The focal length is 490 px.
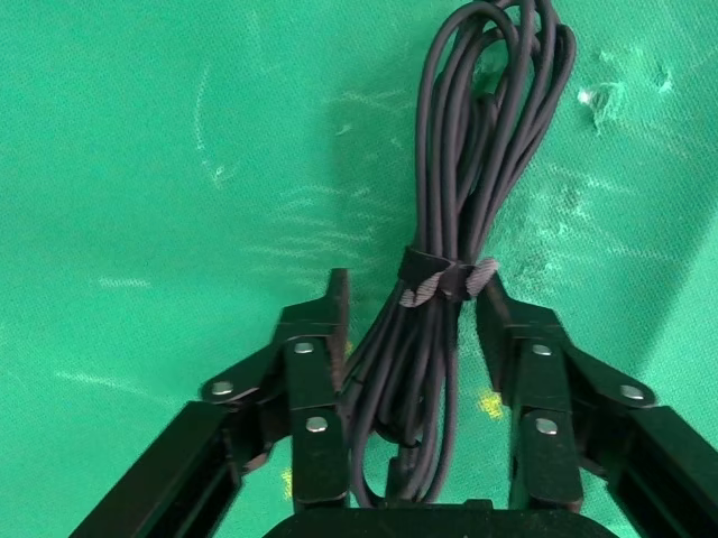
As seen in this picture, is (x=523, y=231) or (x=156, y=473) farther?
(x=523, y=231)

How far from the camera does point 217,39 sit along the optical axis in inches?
6.84

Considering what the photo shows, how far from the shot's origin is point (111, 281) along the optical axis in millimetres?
193

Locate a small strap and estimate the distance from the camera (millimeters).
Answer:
(447, 279), 155 millimeters

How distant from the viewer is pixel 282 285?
0.187 meters

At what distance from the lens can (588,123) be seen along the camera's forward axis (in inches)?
6.51

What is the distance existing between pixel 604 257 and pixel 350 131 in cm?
10.2

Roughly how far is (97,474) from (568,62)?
0.787 ft

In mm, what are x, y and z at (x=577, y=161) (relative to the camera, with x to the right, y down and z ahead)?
(77, -38, 168)

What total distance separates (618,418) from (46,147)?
0.206m

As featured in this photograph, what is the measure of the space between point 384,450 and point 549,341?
101mm

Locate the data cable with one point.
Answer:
(461,214)

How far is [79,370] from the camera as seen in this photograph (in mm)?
201

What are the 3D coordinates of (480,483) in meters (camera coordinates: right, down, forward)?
(0.050, 0.087, 0.194)

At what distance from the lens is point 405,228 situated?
0.586ft

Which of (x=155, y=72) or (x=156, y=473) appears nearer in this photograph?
(x=156, y=473)

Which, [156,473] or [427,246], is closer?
[156,473]

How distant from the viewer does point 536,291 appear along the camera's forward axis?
0.178 metres

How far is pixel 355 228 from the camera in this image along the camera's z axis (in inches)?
7.10
